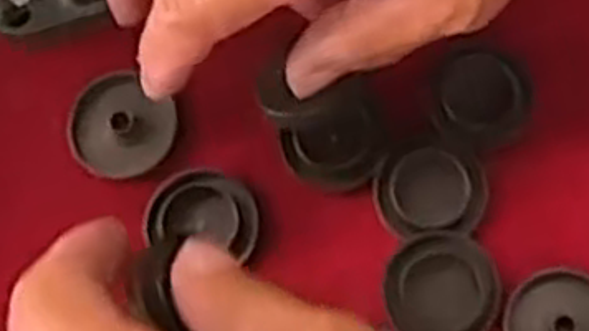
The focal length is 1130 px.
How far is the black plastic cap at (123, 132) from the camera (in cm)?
34.9
